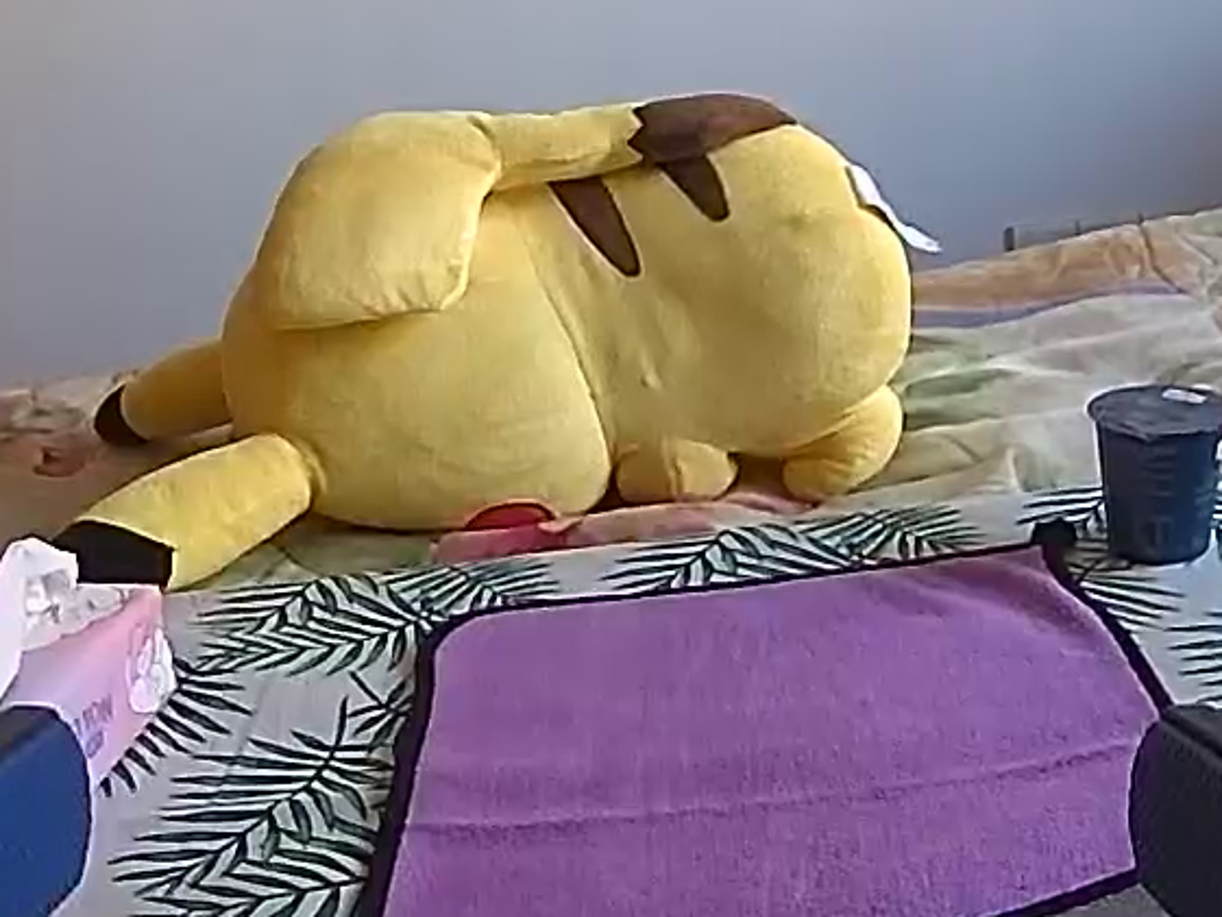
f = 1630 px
Which way the yellow plush toy moves to reach the dark blue cup, left or right in the image: right.
If the dark blue cup were picked up and set down at the purple towel near 761,735, it would have traveled across the image to the left.
the on-screen vertical direction for getting the purple towel near 761,735 to the dark blue cup is up
